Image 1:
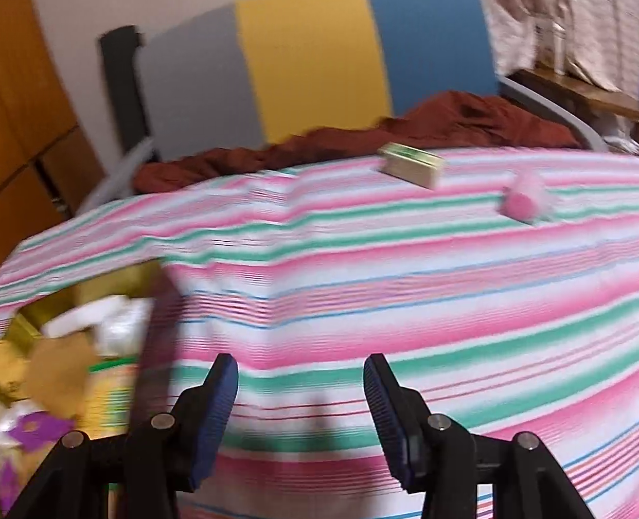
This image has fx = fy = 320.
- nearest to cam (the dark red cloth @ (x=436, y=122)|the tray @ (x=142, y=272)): the tray
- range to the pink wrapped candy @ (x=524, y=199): 27 centimeters
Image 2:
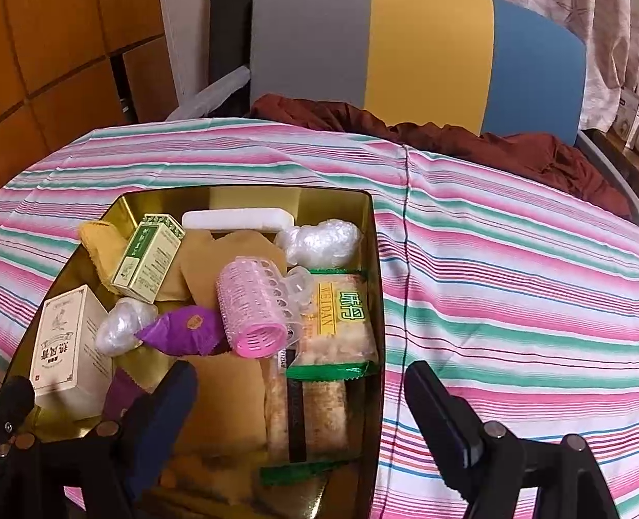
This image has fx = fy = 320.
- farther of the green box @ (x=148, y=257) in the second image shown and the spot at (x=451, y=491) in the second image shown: the green box @ (x=148, y=257) in the second image shown
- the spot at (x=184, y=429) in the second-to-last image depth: 7 centimeters
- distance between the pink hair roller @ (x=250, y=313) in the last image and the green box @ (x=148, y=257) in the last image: 12 centimeters
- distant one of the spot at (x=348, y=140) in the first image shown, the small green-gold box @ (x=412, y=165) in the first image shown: the spot at (x=348, y=140) in the first image shown
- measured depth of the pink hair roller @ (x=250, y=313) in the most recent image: 19 centimeters
